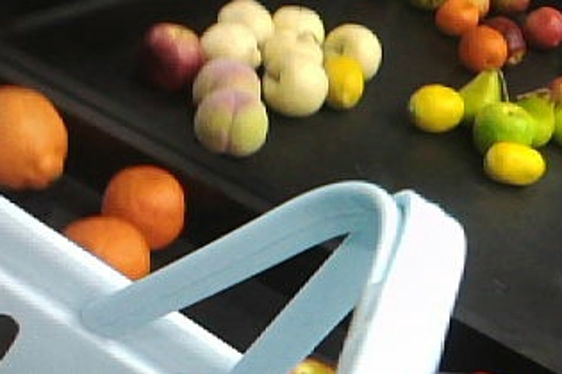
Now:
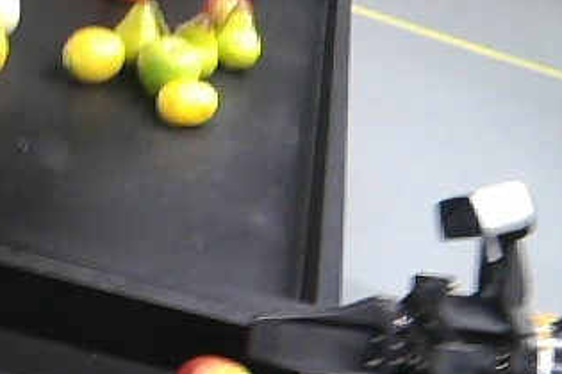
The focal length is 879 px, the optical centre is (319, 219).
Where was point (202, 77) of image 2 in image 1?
[533, 145]
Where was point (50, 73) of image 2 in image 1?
[395, 118]
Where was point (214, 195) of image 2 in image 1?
[524, 250]
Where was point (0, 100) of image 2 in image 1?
[348, 131]
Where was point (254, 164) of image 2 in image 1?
out of view
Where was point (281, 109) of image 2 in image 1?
out of view
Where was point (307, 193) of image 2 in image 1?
out of view
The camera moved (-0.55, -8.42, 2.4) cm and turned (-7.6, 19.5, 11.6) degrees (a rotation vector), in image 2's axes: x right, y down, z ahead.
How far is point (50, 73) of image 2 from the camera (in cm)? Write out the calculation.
Same point in image 1: (395, 118)
Lens distortion: small
Corrected for the turn = (395, 118) rotated by (7.6, -19.5, -11.6) degrees = (54, 9)
Disparity in y = 9 − 73 = -64 px
Pixels from centre = 9 − 219 = -210 px
Depth = (focal length × move down − pixels from centre × move ahead) / disparity = (879 × (-8.42) − (-210) × 2.4) / (-64) = (-7401.18 − (-504)) / (-64) = -6897.18 / (-64) = 107.8 cm
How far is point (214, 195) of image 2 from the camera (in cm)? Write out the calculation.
Same point in image 1: (524, 250)
Lens distortion: small
Corrected for the turn = (524, 250) rotated by (7.6, -19.5, -11.6) degrees = (213, 122)
Disparity in y = 122 − 195 = -73 px
Pixels from centre = 122 − 219 = -97 px
Depth = (focal length × move down − pixels from centre × move ahead) / disparity = (879 × (-8.42) − (-97) × 2.4) / (-73) = (-7401.18 − (-232.8)) / (-73) = -7168.38 / (-73) = 98.2 cm
